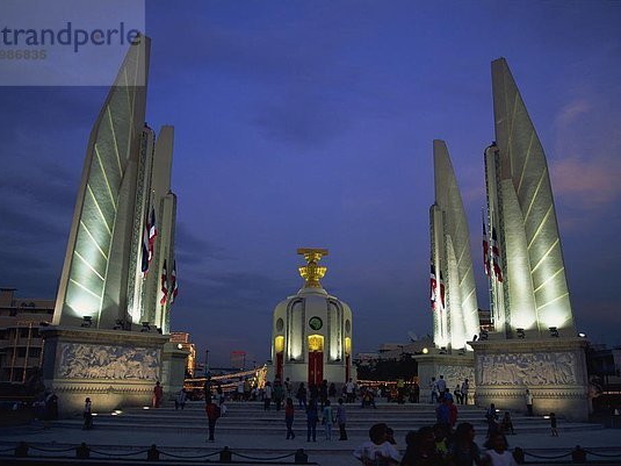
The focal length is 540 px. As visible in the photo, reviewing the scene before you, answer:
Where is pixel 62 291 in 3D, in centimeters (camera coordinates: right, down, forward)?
(-871, 204, 1892)

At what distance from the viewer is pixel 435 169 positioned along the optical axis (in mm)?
32457

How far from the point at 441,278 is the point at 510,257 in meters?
8.08

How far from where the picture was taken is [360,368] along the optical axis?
77.2 m

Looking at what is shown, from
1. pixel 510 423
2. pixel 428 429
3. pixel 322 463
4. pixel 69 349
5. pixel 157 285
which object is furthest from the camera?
pixel 157 285

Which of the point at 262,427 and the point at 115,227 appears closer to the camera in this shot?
the point at 262,427

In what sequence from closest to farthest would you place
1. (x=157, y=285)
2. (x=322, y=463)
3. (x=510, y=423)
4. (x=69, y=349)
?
(x=322, y=463), (x=510, y=423), (x=69, y=349), (x=157, y=285)

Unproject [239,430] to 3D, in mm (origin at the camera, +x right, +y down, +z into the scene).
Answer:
(-2103, 5869, 15969)

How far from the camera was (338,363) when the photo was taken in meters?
35.6

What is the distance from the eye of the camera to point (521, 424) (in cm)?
1740

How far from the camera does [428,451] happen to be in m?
4.86

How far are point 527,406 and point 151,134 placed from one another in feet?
61.3

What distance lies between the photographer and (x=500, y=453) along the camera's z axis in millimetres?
4948

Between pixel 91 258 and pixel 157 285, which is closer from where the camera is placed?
pixel 91 258

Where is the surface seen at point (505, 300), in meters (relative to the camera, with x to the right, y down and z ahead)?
(7.91, 2.73, 21.62)

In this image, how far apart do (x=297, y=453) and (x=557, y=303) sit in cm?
1386

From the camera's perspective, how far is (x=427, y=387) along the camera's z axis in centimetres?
2781

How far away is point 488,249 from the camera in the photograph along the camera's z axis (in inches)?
934

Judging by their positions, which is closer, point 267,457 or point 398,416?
point 267,457

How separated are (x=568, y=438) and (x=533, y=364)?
5.66 metres

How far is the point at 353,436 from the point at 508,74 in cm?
1729

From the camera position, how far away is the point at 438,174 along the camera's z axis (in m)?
32.1

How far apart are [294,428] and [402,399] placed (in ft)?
31.8
